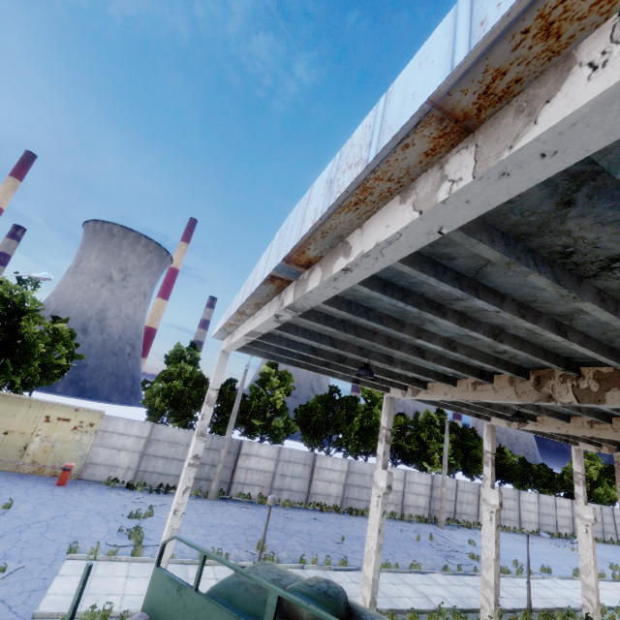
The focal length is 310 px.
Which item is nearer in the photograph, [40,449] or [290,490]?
[40,449]

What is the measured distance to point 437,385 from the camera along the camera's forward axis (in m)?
10.7

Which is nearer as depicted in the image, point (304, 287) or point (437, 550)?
point (304, 287)

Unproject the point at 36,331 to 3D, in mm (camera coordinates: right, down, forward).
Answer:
(-20318, 1618, 23016)

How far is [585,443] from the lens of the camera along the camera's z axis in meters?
15.7

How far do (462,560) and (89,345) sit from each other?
81.9 m

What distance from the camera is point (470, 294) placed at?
4391mm

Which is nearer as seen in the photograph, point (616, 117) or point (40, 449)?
point (616, 117)

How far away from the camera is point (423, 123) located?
205 cm

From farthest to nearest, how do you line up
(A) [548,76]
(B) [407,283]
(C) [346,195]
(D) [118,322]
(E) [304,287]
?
(D) [118,322]
(B) [407,283]
(E) [304,287]
(C) [346,195]
(A) [548,76]

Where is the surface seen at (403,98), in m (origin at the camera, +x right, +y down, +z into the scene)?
(0.67, -1.52, 2.23)

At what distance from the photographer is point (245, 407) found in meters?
25.0

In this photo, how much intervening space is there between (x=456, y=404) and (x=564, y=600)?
46.7 feet

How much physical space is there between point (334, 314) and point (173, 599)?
17.0 feet

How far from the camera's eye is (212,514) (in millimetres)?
17484

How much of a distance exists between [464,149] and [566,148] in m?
0.60

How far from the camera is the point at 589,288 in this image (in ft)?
12.6

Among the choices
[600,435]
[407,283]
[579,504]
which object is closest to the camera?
[407,283]

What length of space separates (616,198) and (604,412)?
1191 centimetres

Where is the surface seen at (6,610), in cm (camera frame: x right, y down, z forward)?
(-773, 765, 789)

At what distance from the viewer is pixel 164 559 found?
834 cm

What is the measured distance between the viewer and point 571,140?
1552mm

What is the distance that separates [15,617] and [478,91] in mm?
13603
